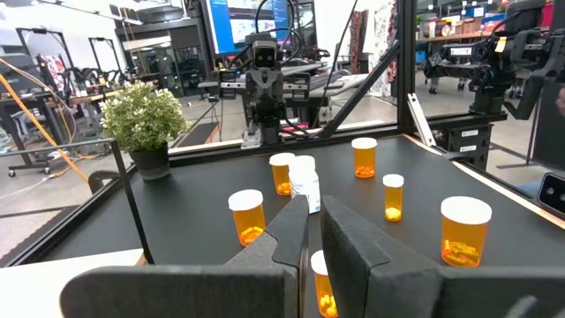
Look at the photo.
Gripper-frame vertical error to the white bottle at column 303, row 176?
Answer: down: 11.2 cm
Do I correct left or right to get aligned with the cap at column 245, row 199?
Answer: left
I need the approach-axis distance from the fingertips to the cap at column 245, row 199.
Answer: 24.6 cm
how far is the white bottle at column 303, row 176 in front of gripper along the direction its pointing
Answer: 30.1 cm
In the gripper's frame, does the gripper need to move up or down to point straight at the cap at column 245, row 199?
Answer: down
